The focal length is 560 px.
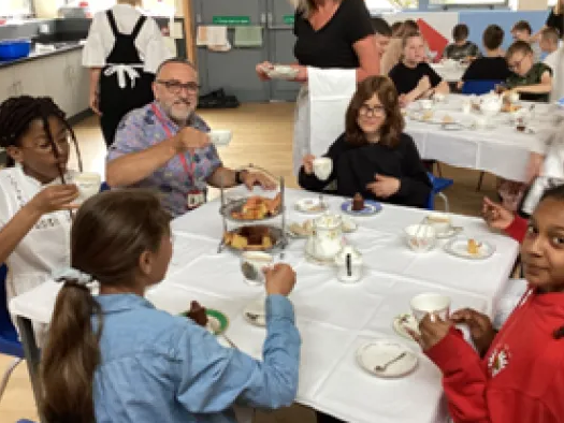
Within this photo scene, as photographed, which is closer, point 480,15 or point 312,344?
point 312,344

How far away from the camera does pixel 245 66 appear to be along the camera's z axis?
27.5 feet

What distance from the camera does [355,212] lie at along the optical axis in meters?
2.21

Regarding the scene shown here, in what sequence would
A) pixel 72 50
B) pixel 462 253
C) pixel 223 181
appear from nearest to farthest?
pixel 462 253, pixel 223 181, pixel 72 50

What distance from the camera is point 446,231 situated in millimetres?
1976

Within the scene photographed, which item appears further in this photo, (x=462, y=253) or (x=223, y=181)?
(x=223, y=181)

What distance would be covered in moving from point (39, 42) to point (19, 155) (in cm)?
643

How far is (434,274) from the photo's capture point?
1.69m

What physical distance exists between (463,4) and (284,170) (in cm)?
474

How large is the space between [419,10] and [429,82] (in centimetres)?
437

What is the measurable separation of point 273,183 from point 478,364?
4.57 ft

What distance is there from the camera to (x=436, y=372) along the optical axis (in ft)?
4.16

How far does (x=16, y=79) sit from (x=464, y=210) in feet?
15.0

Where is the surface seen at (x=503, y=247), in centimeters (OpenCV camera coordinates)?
(74, 12, 187)

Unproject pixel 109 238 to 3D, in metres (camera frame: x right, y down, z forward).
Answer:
(-0.34, 0.05, 1.11)

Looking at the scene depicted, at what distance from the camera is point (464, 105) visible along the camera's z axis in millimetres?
3872

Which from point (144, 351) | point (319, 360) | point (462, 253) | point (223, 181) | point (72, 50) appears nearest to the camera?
point (144, 351)

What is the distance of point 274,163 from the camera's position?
548 centimetres

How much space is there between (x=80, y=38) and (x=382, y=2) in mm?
4449

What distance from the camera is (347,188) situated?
2607 millimetres

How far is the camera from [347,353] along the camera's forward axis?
133cm

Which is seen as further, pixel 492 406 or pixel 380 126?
pixel 380 126

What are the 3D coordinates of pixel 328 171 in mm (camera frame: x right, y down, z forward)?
(193, -168, 2353)
